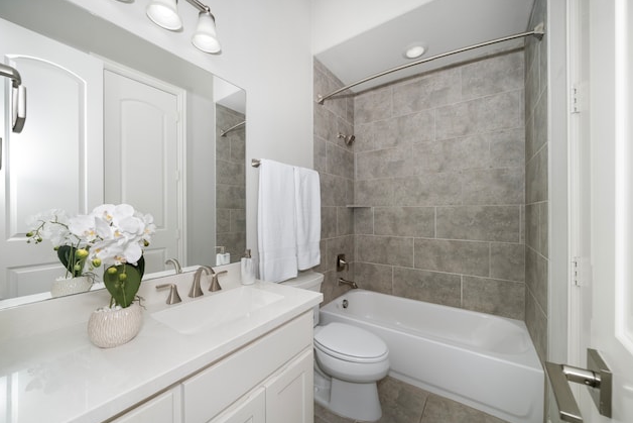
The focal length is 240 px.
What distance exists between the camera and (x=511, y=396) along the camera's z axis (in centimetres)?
128

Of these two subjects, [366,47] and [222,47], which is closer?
[222,47]

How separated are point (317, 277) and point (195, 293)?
2.72ft

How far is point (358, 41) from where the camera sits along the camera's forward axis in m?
1.76

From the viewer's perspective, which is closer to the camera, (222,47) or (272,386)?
(272,386)

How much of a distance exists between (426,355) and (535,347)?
24.3 inches

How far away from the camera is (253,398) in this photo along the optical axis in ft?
2.47

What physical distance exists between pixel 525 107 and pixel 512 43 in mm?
494

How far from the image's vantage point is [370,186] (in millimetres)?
2372

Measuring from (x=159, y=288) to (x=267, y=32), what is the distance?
1.60 m

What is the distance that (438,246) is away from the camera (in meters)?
2.04

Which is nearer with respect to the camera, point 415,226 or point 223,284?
point 223,284

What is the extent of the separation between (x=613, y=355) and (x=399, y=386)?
1525mm

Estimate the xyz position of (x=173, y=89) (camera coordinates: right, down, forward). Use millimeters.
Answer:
(-647, -553, 1080)

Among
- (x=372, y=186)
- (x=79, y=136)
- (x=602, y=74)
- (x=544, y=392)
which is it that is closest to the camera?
(x=602, y=74)

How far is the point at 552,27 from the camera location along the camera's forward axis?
3.39 ft

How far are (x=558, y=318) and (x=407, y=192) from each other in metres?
1.35

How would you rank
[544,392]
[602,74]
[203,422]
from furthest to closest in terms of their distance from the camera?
[544,392], [203,422], [602,74]

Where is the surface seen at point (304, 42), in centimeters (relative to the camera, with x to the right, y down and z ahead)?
(-9, -131, 185)

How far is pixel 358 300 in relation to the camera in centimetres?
230

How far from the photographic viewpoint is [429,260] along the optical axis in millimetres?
2076

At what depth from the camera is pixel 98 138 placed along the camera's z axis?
2.77 ft

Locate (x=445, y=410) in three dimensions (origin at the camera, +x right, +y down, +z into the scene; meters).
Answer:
(0.78, 1.21, 1.44)
